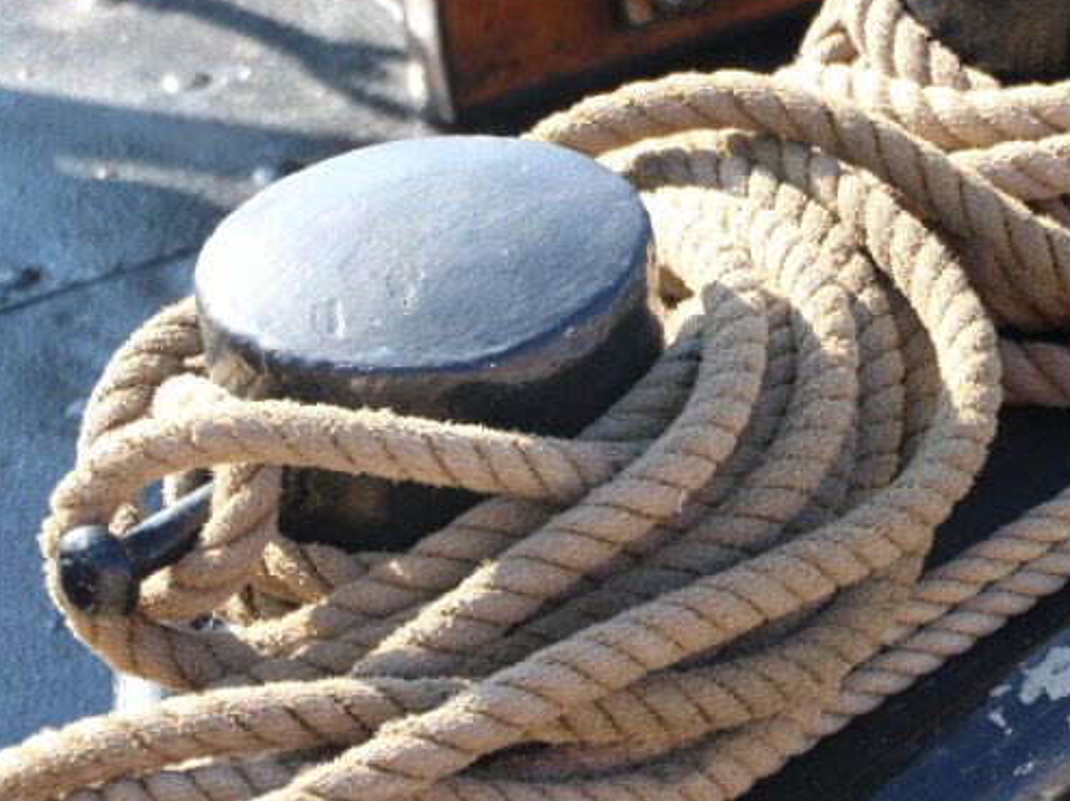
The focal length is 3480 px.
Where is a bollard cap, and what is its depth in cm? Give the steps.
Pixel: (430, 302)
Endpoints: (209, 359), (652, 246)
Span in the image = sqrt((652 - 209)**2 + (359 - 246)**2) = 457 px
True span ~ 17.5 cm
Depth = focal length * true span / span in the image = 3480 * 17.5 / 457 = 133.3 cm
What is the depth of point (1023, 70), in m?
1.525
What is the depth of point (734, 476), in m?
1.339
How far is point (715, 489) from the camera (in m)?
1.333
